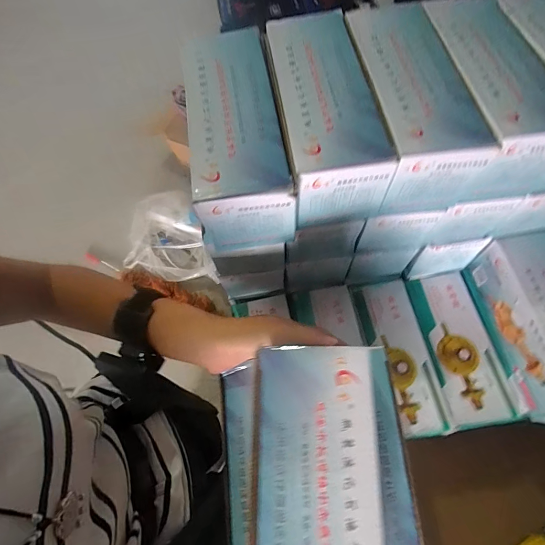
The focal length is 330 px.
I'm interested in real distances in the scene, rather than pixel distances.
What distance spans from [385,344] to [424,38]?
32.3 centimetres

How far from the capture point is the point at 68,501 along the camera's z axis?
0.201m

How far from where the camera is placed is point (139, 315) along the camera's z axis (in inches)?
11.74

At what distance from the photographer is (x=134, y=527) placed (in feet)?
0.964

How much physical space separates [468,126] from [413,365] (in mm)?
266

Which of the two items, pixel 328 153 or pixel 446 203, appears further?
pixel 446 203

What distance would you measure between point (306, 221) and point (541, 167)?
197 mm

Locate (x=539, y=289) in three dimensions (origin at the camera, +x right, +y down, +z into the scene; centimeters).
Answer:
(28.0, 1.7, 35.7)

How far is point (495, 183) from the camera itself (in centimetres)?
29.1

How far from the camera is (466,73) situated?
0.276m

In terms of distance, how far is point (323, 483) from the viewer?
0.205 metres

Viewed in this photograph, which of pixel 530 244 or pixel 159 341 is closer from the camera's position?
pixel 159 341

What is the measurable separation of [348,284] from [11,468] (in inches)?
14.73

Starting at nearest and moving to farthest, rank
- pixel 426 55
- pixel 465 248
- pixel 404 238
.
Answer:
1. pixel 426 55
2. pixel 404 238
3. pixel 465 248

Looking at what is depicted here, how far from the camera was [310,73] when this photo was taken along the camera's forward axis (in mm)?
279

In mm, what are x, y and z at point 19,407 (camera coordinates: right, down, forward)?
(-150, 80, 194)

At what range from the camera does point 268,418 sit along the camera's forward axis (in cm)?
22.2

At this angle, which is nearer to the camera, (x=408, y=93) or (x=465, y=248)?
(x=408, y=93)

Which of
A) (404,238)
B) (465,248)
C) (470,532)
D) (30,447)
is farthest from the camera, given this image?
(470,532)

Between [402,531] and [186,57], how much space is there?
0.421 m

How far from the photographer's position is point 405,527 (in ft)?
0.834

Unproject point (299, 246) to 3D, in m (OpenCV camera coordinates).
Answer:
(0.027, -0.027, 0.341)

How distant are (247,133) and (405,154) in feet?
0.391
